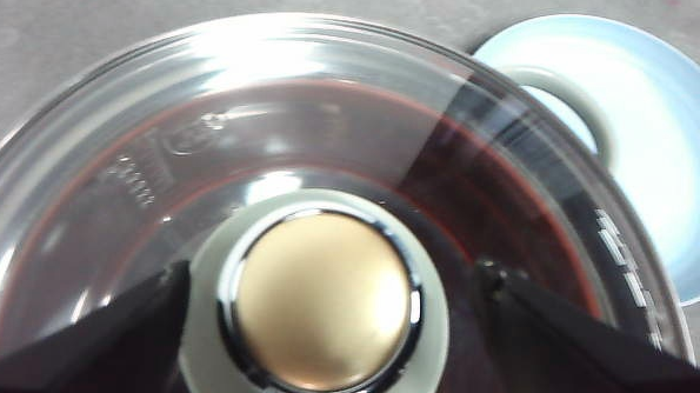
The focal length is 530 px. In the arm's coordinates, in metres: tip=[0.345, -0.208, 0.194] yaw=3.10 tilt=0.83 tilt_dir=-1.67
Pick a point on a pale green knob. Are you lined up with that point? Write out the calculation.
Pale green knob: at (321, 310)
Going straight down, the gripper lands at: (332, 275)
Offset right in the image ≈ -0.004 m
Offset up in the image ≈ -0.011 m
Image right, in the arm's axes = (cos(yaw), sin(yaw)) = (cos(3.10), sin(3.10)) = (-0.999, 0.042)
Image up, in the arm's axes = (-sin(yaw), cos(yaw)) = (-0.042, -0.999)
Move = offset right × image right + offset up × image up = -0.004 × (-0.999, 0.042) + (-0.011) × (-0.042, -0.999) = (0.004, 0.011) m
New position = tip + move = (0.345, -0.208) + (0.004, 0.011) = (0.349, -0.197) m
Length of the move = √(0.004² + 0.011²) = 0.012 m
Lined up (within 0.02 m)? 0.012 < 0.02, so yes
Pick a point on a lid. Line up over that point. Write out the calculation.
Lid: at (300, 110)
Going straight down, the gripper lands at: (332, 275)
Offset right in the image ≈ -0.011 m
Offset up in the image ≈ 0.086 m
Image right, in the arm's axes = (cos(yaw), sin(yaw)) = (cos(3.10), sin(3.10)) = (-0.999, 0.042)
Image up, in the arm's axes = (-sin(yaw), cos(yaw)) = (-0.042, -0.999)
Move = offset right × image right + offset up × image up = -0.011 × (-0.999, 0.042) + 0.086 × (-0.042, -0.999) = (0.007, -0.086) m
New position = tip + move = (0.345, -0.208) + (0.007, -0.086) = (0.352, -0.294) m
Length of the move = √(0.007² + (-0.086)²) = 0.086 m
Lined up before moving (within 0.02 m)? 0.086 ≥ 0.02, so no
